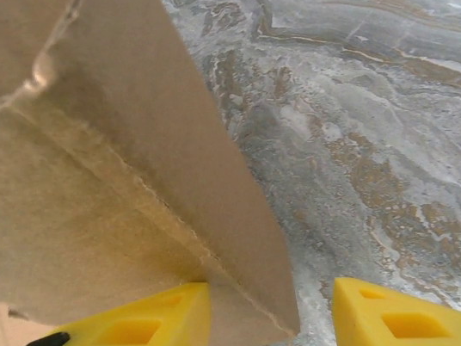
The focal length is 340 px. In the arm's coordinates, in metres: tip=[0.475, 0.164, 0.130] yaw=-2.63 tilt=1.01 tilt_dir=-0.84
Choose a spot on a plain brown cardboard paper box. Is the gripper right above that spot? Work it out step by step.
Plain brown cardboard paper box: pixel (126, 198)
Where the gripper would land: (336, 328)
Offset right in the picture ≈ -0.015 m
Offset up in the picture ≈ 0.013 m
Picture right, in the arm's axes = (cos(yaw), sin(yaw)) = (cos(-2.63), sin(-2.63)) = (-0.872, -0.490)
Picture up, in the arm's axes = (-sin(yaw), cos(yaw)) = (0.490, -0.872)
Move = offset right × picture right + offset up × picture up = -0.015 × (-0.872, -0.490) + 0.013 × (0.490, -0.872) = (0.019, -0.004) m
Target = tip + move = (0.475, 0.164) + (0.019, -0.004) = (0.494, 0.160) m
Length of the move = √(0.019² + (-0.004)²) = 0.019 m
Lined up (within 0.02 m)? 0.019 < 0.02, so yes
